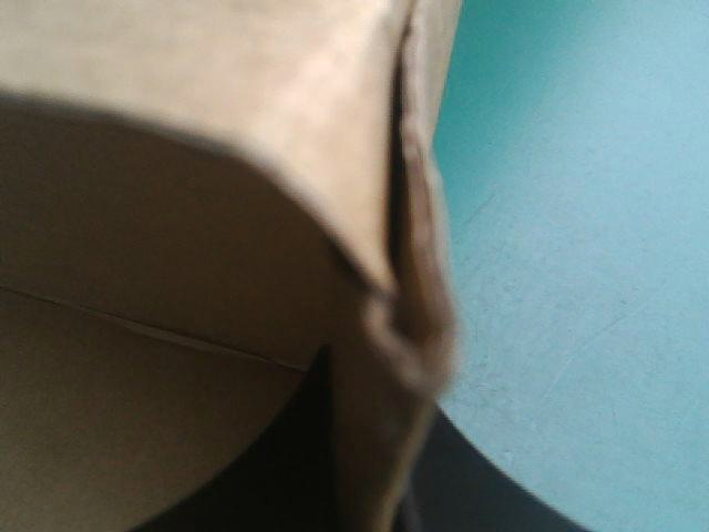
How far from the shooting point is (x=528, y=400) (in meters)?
0.228

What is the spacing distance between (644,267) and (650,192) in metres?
0.050

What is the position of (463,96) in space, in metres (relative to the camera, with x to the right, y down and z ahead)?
(0.067, -0.087, 0.335)

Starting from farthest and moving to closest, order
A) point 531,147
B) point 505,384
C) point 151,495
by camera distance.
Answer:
point 531,147
point 505,384
point 151,495

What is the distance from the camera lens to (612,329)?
248mm

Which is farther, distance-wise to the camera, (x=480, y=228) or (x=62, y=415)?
(x=480, y=228)

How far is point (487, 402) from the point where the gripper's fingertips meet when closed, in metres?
0.123

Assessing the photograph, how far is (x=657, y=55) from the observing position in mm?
361

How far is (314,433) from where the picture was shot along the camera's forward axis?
0.083 meters

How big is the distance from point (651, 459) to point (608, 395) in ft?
0.090

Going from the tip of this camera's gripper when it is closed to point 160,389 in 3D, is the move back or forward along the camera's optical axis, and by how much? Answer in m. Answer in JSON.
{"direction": "forward", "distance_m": 0.081}

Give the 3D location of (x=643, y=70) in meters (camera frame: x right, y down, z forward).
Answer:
(0.185, -0.108, 0.352)

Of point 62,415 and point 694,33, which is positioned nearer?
point 62,415

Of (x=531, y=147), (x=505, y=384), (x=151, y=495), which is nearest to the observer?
(x=151, y=495)

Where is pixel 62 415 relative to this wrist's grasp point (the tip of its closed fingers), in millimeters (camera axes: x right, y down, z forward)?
(-105, 30, 75)

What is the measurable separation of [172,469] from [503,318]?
0.150m

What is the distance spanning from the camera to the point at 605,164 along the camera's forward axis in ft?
0.999

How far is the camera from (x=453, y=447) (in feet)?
0.263

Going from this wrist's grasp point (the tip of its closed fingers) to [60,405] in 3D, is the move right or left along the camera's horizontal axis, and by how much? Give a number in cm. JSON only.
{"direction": "left", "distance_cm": 10.7}

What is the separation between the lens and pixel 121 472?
19.0 cm

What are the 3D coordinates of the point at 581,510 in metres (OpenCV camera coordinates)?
(0.085, 0.100, 0.205)

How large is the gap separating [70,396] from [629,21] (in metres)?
0.403

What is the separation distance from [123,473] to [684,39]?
0.412m

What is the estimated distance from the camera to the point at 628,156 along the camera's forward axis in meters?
0.308

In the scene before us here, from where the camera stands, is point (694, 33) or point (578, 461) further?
point (694, 33)

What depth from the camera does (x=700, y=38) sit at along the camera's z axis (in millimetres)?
372

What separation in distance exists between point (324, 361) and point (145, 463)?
0.120 metres
